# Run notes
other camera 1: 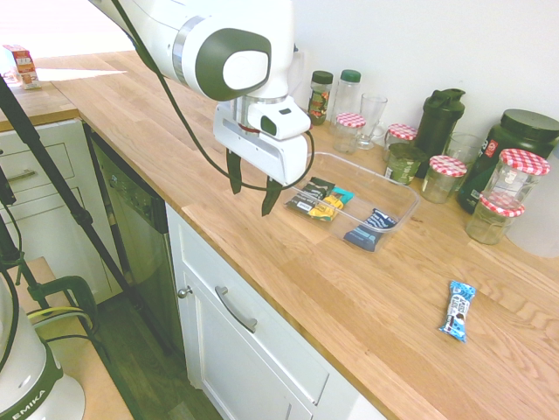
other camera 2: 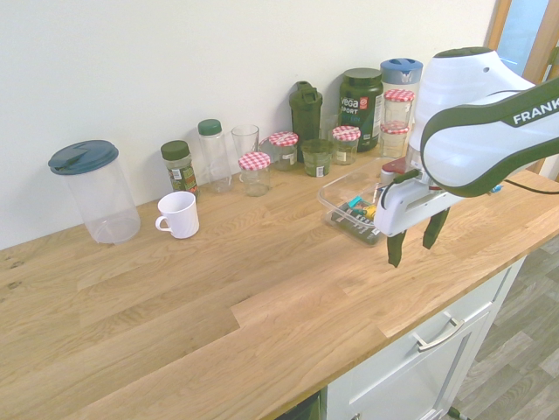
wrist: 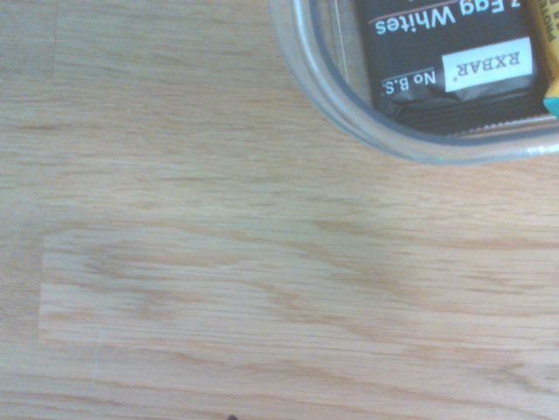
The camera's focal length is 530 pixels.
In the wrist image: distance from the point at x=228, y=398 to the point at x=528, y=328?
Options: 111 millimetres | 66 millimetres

111 millimetres

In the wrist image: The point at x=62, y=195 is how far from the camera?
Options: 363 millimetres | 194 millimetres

194 millimetres

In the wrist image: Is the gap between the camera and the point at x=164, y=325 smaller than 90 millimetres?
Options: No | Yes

No

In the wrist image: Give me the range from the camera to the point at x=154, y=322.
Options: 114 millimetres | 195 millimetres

195 millimetres

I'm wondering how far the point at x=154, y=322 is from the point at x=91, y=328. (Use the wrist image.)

23 millimetres

